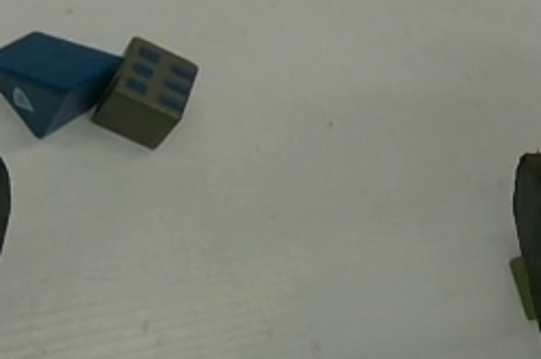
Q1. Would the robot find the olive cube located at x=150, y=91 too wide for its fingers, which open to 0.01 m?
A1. Yes.

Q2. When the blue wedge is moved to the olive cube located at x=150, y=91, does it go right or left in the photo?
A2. Right.

